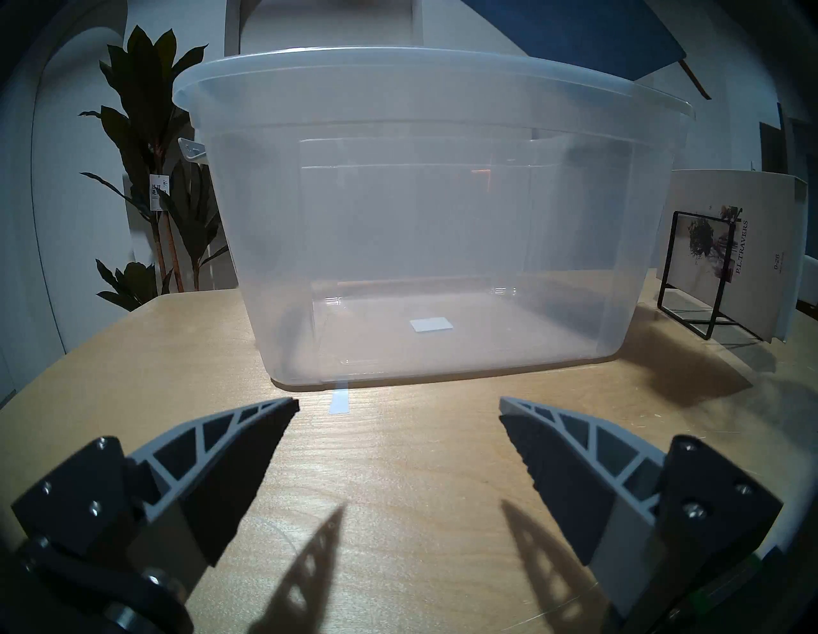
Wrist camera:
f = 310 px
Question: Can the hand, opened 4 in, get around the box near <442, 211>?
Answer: no

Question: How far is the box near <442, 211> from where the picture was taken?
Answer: 20.4 cm

